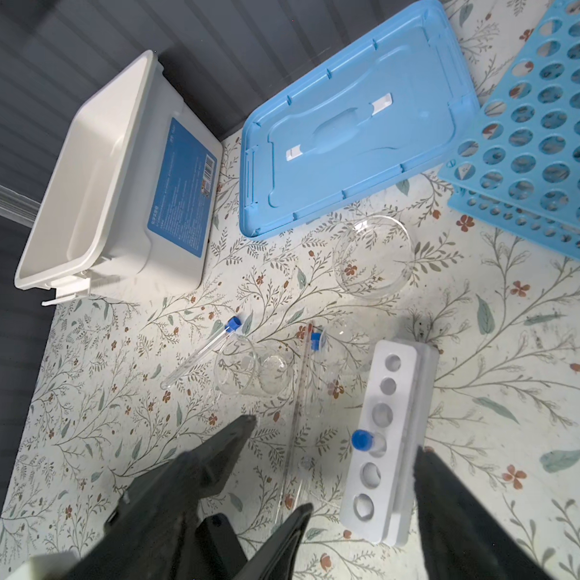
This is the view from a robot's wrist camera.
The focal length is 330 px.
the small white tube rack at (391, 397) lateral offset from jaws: 7.1 cm right
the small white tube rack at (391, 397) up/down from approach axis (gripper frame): 11.0 cm down
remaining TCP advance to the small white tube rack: 13.5 cm
